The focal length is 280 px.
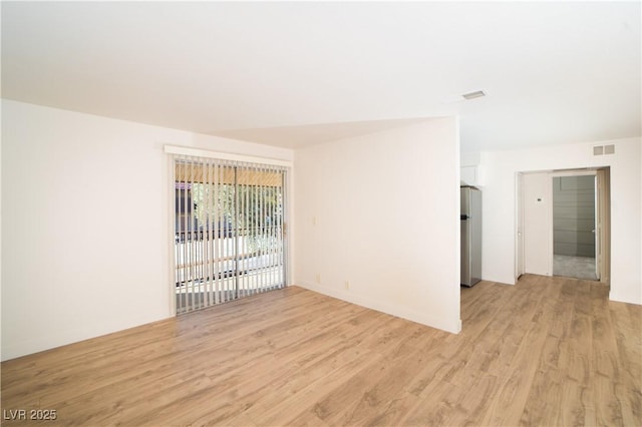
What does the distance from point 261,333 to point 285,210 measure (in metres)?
2.49

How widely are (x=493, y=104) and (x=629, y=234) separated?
368 centimetres

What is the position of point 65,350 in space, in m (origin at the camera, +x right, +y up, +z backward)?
(-2.74, -1.47, -3.00)

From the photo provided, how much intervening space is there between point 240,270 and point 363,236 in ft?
6.91

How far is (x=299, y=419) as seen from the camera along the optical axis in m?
2.01

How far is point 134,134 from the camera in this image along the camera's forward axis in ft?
11.8

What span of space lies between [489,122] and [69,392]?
17.0ft

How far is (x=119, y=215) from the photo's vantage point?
11.4 ft

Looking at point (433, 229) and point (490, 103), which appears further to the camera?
point (433, 229)

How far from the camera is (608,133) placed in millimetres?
4102

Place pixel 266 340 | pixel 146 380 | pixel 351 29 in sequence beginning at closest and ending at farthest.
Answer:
pixel 351 29
pixel 146 380
pixel 266 340

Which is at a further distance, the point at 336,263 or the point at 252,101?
the point at 336,263

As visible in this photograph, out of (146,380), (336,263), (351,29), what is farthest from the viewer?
(336,263)

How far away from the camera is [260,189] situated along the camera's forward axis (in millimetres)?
4895

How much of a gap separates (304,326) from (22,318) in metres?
2.97

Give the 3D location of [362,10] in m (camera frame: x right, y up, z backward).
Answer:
(0.23, 1.11, -1.52)

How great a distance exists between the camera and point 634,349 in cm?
293

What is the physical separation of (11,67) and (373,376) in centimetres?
391

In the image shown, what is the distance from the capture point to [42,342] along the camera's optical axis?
2984 millimetres

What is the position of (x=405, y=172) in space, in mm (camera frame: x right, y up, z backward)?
(1158, 555, -3816)

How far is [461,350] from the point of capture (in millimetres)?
2951

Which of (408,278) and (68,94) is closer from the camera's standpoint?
(68,94)

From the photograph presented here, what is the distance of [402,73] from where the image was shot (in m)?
2.26
